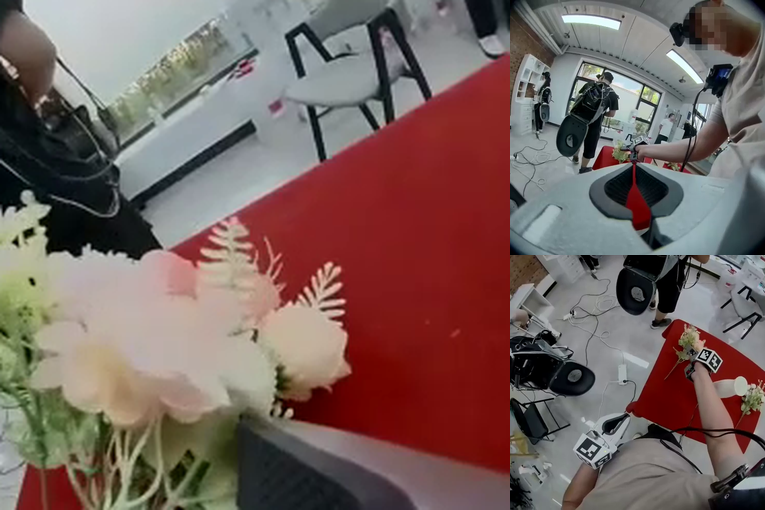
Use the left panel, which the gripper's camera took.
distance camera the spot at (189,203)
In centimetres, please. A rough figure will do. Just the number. 204
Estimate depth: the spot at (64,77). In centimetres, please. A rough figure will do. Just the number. 193
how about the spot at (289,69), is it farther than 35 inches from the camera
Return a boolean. True
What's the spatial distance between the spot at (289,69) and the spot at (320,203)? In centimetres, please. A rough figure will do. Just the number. 183
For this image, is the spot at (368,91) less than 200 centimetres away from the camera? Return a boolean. True
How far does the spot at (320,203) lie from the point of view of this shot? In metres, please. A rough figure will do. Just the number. 0.23
